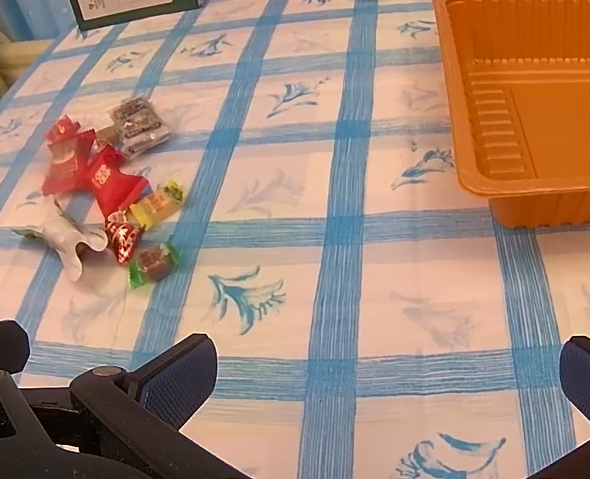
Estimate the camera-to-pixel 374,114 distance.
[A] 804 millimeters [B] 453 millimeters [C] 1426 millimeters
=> [B]
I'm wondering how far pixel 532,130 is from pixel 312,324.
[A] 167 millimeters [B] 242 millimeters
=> [B]
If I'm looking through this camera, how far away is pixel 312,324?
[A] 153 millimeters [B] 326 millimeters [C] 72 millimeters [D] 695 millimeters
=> [B]
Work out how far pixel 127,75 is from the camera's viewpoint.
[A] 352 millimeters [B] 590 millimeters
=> [B]
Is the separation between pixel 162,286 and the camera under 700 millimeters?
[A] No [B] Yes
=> [B]
